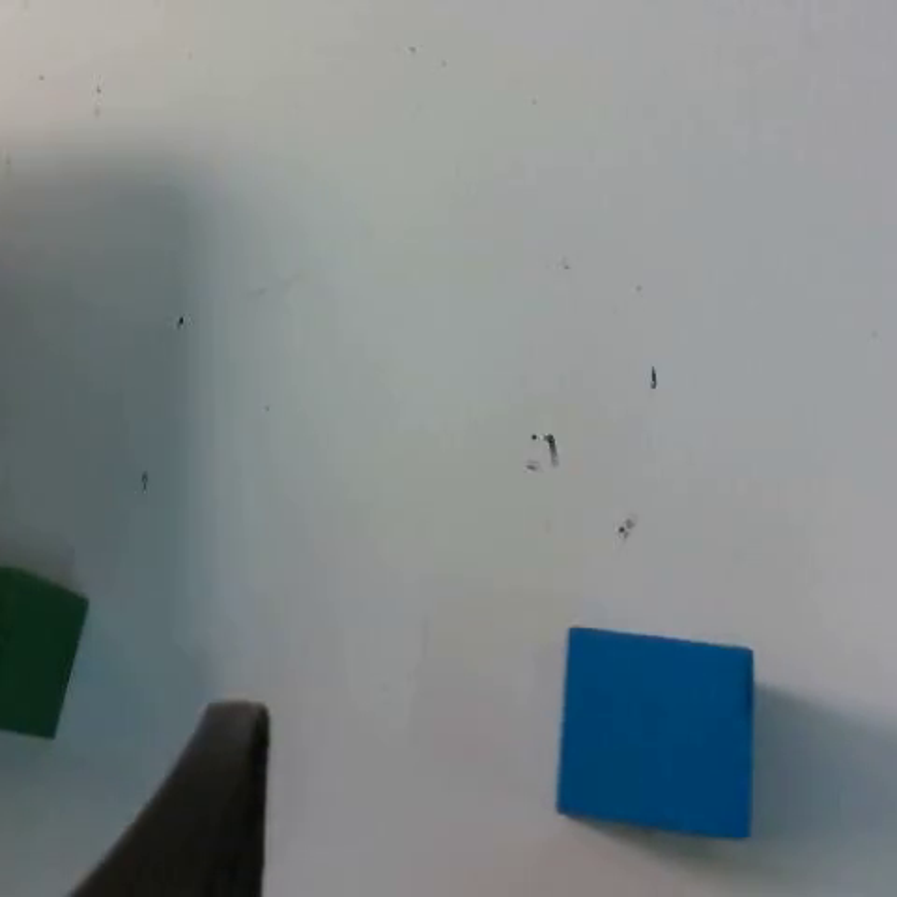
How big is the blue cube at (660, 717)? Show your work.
Actual size: about 4.9 cm
Edge pixels: (652, 826), (666, 638)
Size in the image = sqrt((666 - 652)^2 + (826 - 638)^2) = 189 px
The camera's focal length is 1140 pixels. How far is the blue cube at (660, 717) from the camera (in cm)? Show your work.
Distance = focal length * actual size / size in the image = 1140 * 4.9 / 189 = 29.6 cm
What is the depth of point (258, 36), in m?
0.465
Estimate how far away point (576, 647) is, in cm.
31.4
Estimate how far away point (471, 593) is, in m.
0.375
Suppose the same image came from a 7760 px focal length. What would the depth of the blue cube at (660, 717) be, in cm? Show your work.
Distance = focal length * actual size / size in the image = 7760 * 4.9 / 189 = 201.2 cm
